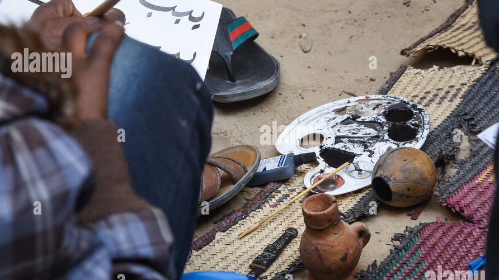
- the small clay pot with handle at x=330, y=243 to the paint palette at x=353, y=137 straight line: 32 centimeters
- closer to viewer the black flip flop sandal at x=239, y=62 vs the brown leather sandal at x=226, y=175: The brown leather sandal
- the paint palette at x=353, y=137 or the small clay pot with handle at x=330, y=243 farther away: The paint palette
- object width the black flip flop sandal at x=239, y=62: 12 centimeters
